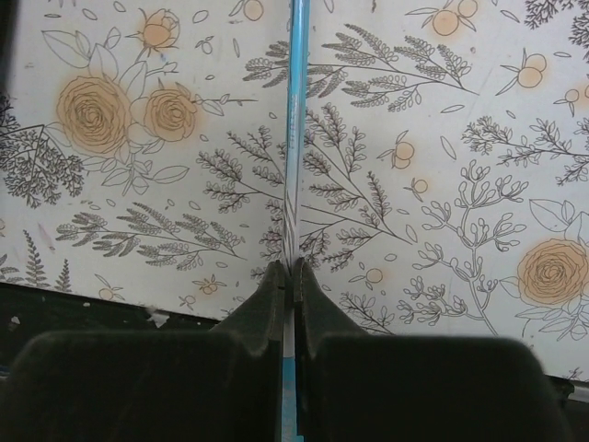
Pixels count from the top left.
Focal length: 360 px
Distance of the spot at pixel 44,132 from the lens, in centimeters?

about 19.1 centimeters

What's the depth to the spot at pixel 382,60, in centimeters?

about 17.1 centimeters

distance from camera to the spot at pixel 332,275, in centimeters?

about 20.4 centimeters

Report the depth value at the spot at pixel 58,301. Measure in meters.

about 0.224 meters

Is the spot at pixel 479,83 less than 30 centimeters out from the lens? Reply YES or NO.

YES

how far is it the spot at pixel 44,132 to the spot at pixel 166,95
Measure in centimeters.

about 7.1 centimeters

